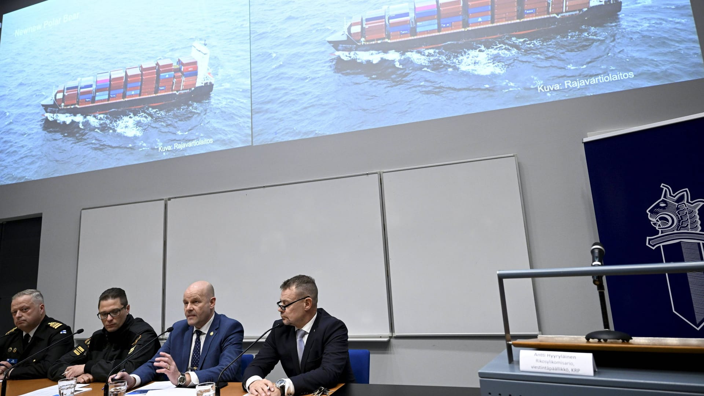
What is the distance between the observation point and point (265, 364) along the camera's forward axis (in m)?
2.29

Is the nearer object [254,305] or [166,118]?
[254,305]

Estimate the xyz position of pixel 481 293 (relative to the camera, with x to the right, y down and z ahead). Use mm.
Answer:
(856, 627, 2939)

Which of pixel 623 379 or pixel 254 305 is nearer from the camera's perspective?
pixel 623 379

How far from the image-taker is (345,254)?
10.8ft

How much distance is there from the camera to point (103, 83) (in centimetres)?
438

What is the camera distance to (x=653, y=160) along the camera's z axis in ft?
8.48

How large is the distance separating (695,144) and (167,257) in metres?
3.78

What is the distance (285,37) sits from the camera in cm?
383

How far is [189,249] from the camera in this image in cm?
372

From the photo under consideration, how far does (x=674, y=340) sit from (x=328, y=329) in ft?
4.95

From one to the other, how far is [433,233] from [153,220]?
7.93 feet

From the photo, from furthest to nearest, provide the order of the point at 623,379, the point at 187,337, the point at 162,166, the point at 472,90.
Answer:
1. the point at 162,166
2. the point at 472,90
3. the point at 187,337
4. the point at 623,379

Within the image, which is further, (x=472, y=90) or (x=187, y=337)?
(x=472, y=90)

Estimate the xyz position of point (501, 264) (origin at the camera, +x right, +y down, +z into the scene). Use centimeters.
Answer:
(98, 43, 292)

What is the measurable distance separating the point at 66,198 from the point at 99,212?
51 cm

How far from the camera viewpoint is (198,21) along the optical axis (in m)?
4.14

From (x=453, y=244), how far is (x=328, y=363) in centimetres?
133

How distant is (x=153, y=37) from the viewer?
4.28m

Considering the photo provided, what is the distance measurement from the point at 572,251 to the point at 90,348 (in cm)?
318

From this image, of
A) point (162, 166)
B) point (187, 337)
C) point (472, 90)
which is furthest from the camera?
point (162, 166)

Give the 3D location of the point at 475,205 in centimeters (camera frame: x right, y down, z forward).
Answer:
(84, 5, 305)

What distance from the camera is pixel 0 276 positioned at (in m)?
4.61
